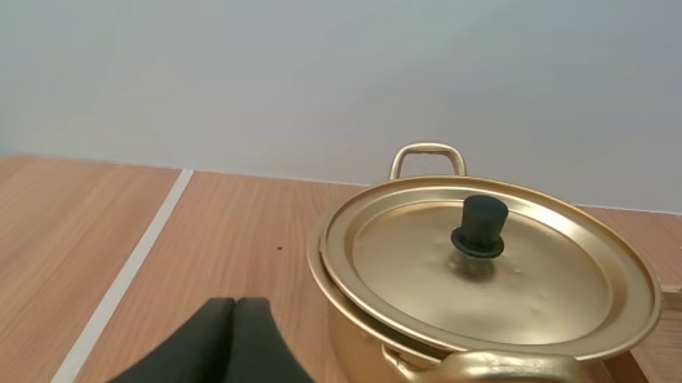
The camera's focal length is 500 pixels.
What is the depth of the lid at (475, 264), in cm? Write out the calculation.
Real size ≈ 16.8 cm
Edge pixels: (346, 201), (635, 342)
Size in the image = √((635 - 346)² + (342 - 201)²) = 322 px
Depth = focal length · real size / size in the image = 500 · 16.8 / 322 = 26.1 cm
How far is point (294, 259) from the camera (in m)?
0.387
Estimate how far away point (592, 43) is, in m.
0.403
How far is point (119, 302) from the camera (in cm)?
33.5
